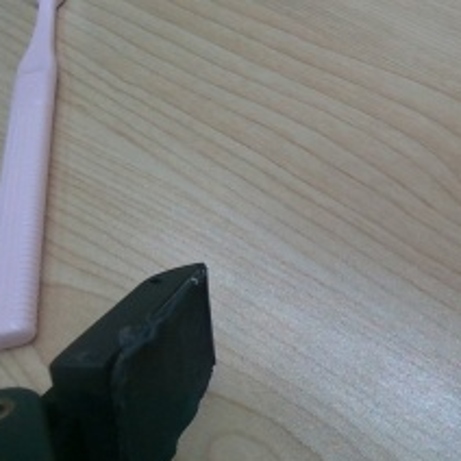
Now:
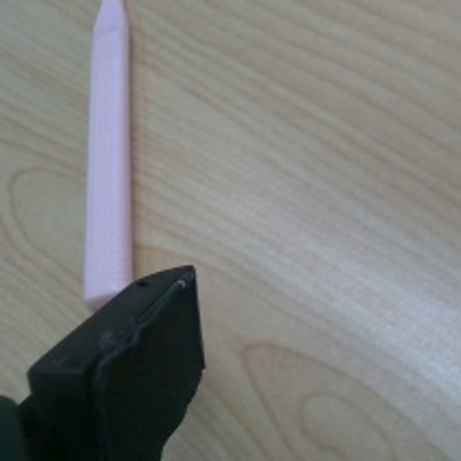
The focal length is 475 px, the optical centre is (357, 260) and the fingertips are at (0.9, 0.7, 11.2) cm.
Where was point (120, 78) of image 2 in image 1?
[42, 116]
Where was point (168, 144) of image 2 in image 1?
[87, 181]
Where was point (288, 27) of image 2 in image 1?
[217, 71]
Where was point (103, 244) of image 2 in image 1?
[5, 281]
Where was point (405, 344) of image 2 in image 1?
[319, 378]
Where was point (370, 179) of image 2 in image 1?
[290, 215]
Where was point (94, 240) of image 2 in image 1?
out of view
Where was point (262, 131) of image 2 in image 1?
[184, 169]
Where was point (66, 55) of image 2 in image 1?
out of view
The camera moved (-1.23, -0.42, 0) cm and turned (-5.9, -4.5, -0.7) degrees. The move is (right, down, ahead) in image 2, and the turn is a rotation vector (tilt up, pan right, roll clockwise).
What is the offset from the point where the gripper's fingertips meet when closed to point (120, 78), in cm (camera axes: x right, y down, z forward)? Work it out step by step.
In image 1: (42, 116)
Lens distortion: small
Without the rotation = (42, 116) rotated by (5.9, 4.5, 0.7) degrees = (85, 65)
Parallax in x = 85 - 120 = -35 px
Pixels from centre = 85 - 357 = -272 px
Depth = (focal length * move right - pixels from centre * move ahead) / parallax = (475 * (-1.23) - (-272) * 0) / (-35) = (-584.25 - 0) / (-35) = -584.25 / (-35) = 16.7 cm
Right of the camera = (x - centre x) * depth / focal length = (120 - 357) * 16.7 / 475 = -8.3 cm
Down from the camera = (y - centre y) * depth / focal length = (78 - 260) * 16.7 / 475 = -6.4 cm
From the fingertips = (right, down, depth) - fingertips = (-8.3, -6.4, 16.7) - (0.9, 0.7, 11.2) = (-9.2, -7.1, 5.5) cm
Is that point where the fingertips would close? no
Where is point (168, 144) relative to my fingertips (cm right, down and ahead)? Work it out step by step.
In image 1: (87, 181)
Lens distortion: small
Without the rotation = (87, 181) rotated by (5.9, 4.5, 0.7) degrees = (130, 131)
Parallax in x = 130 - 168 = -38 px
Pixels from centre = 130 - 357 = -227 px
Depth = (focal length * move right - pixels from centre * move ahead) / parallax = (475 * (-1.23) - (-227) * 0) / (-38) = (-584.25 - 0) / (-38) = -584.25 / (-38) = 15.4 cm
Right of the camera = (x - centre x) * depth / focal length = (168 - 357) * 15.4 / 475 = -6.1 cm
Down from the camera = (y - centre y) * depth / focal length = (144 - 260) * 15.4 / 475 = -3.8 cm
From the fingertips = (right, down, depth) - fingertips = (-6.1, -3.8, 15.4) - (0.9, 0.7, 11.2) = (-7.0, -4.5, 4.2) cm
Is that point where the fingertips would close? no
